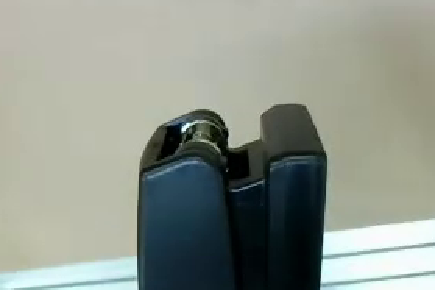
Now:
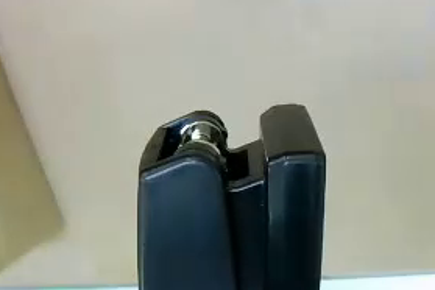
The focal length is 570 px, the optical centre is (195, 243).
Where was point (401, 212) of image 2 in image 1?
hidden
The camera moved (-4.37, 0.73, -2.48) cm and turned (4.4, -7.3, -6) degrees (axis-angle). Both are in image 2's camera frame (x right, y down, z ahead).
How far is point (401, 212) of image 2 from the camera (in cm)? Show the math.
Match in image 1: hidden, so can't triangulate
Depth ≈ 33.2 cm
